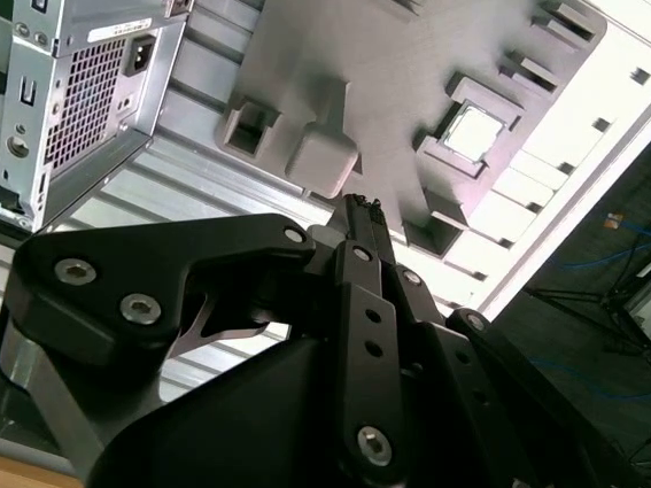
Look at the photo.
What is the distance between the camera and the spot at (583,443)?
[1] 3.5 inches
[2] 2.3 inches
1
i need the depth for the spot at (215,148)
[1] 23.7 inches
[2] 14.7 inches
2
Camera-to-spot at (191,409) range?
[1] 1.5 inches
[2] 2.5 inches
[3] 4.1 inches
2
How far off is the spot at (24,248) from whoever took this picture?
[1] 2.9 inches
[2] 6.0 inches
1
Estimate how far the spot at (24,248) lies from the spot at (455,5) in the physical scene.
[1] 7.2 inches
[2] 21.4 inches
[3] 12.4 inches
[4] 4.2 inches
3
